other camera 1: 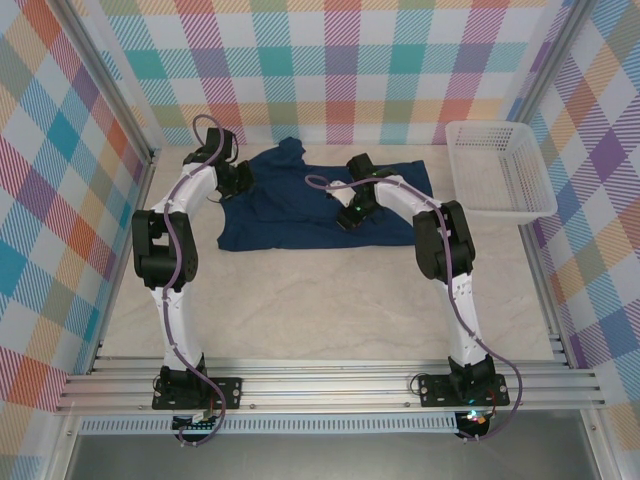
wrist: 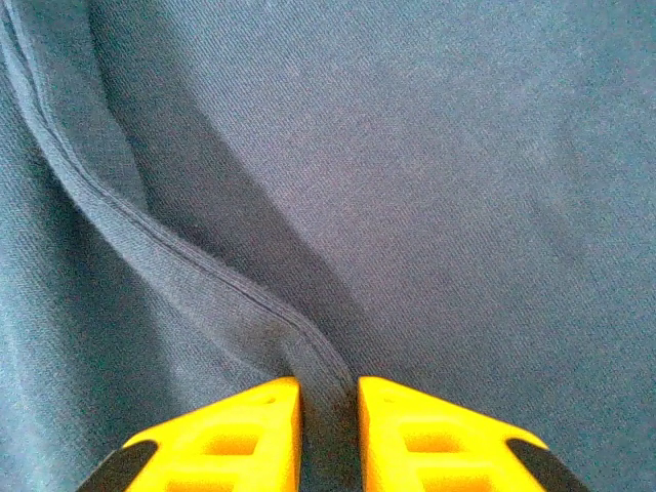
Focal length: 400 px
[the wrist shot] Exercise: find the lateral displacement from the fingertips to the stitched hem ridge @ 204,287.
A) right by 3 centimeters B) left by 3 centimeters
B)
